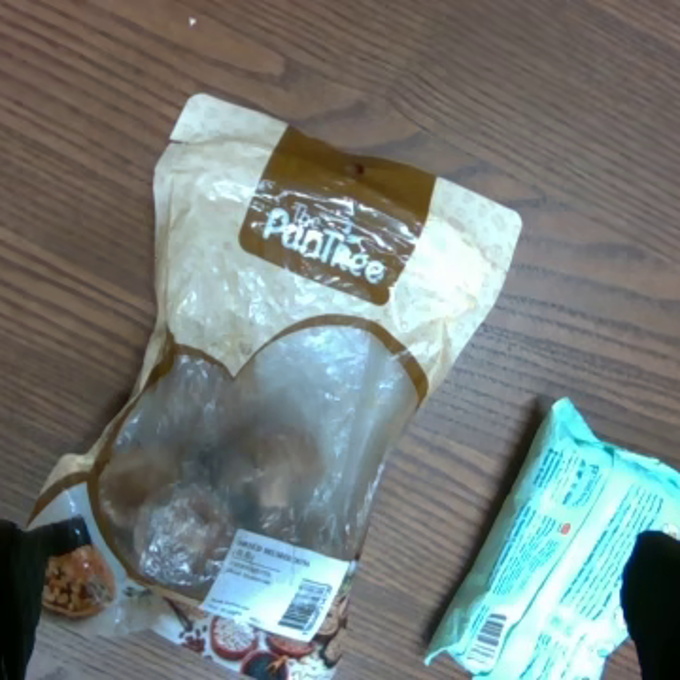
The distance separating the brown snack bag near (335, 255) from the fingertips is 6.7 inches.
